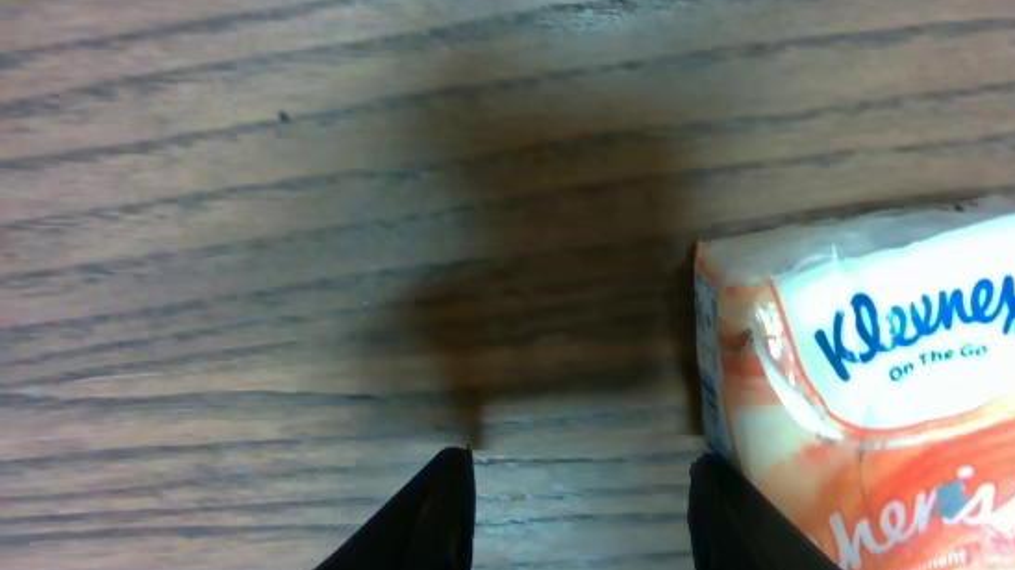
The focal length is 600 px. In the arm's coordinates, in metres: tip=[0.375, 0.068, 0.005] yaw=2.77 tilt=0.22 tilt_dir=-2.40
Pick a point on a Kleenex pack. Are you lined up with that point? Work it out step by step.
Kleenex pack: pixel (908, 376)
Spot straight below the gripper: (580, 442)
Offset right in the picture ≈ 0.043 m
Offset up in the picture ≈ 0.022 m
Picture right, in the arm's axes = (cos(yaw), sin(yaw)) = (cos(2.77), sin(2.77)) = (-0.932, 0.363)
Picture up, in the arm's axes = (-sin(yaw), cos(yaw)) = (-0.363, -0.932)
Move = offset right × picture right + offset up × picture up = 0.043 × (-0.932, 0.363) + 0.022 × (-0.363, -0.932) = (-0.048, -0.005) m
New position = tip + move = (0.375, 0.068) + (-0.048, -0.005) = (0.327, 0.063) m
Distance to move = √((-0.048)² + (-0.005)²) = 0.048 m
Lined up (within 0.02 m)? 0.048 ≥ 0.02, so no
